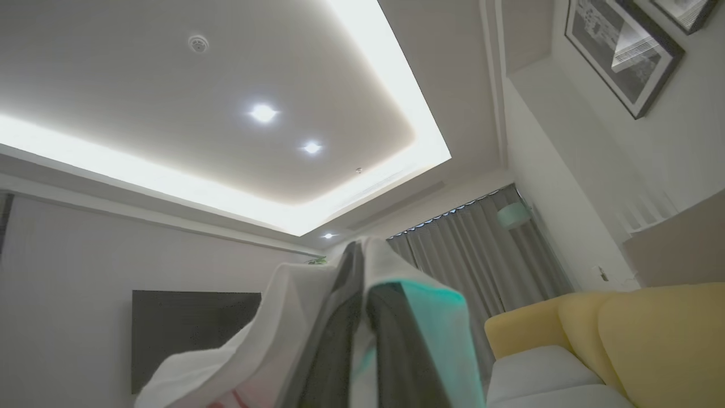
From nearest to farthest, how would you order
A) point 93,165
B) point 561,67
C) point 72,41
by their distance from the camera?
point 72,41, point 561,67, point 93,165

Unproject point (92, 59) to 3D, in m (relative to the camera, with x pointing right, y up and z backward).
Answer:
(-1.493, 0.927, -1.458)

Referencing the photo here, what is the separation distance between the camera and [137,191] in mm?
2299

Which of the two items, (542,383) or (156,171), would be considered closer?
(542,383)

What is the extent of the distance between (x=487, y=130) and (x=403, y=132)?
84.1cm

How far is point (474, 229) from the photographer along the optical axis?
3.625m

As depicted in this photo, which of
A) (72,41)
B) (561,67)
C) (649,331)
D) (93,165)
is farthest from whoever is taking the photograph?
(93,165)

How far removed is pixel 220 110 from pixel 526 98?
2.087 m

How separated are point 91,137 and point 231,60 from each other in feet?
3.932

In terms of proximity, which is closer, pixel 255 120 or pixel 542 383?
pixel 542 383

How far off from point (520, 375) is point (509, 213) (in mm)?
1781

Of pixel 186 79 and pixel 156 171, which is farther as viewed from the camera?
pixel 156 171

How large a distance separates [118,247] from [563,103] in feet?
11.130

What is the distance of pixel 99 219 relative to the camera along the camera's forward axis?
86.43 inches

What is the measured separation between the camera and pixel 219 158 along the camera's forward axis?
2409 mm

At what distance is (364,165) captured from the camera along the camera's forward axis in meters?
3.024

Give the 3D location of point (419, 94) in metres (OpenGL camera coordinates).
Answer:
(0.452, 1.061, -2.228)

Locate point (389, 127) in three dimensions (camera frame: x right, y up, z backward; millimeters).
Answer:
(246, 912, -2542)

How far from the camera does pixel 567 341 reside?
2196mm

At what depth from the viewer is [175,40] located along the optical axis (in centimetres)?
149.0

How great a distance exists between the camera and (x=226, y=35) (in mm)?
1541

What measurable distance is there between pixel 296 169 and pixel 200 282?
1451 mm

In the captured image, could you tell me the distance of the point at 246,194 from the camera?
2989mm
